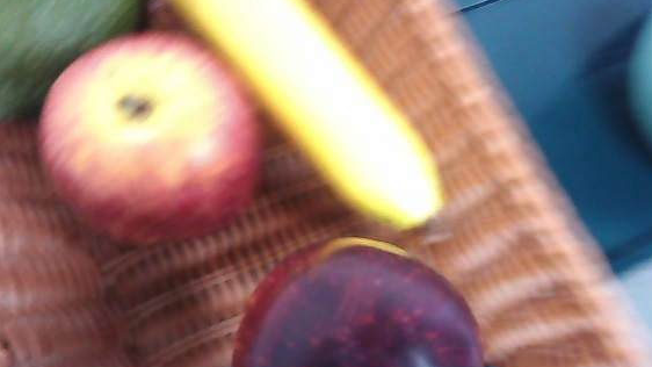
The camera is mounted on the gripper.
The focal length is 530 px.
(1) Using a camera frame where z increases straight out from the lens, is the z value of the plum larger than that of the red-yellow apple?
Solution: No
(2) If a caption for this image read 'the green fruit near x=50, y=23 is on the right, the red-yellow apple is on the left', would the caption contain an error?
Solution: Yes
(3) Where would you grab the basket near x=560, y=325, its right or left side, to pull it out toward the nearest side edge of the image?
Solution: Right
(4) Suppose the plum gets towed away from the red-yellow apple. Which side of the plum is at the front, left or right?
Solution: Right
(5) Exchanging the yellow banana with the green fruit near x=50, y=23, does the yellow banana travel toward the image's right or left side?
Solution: Left
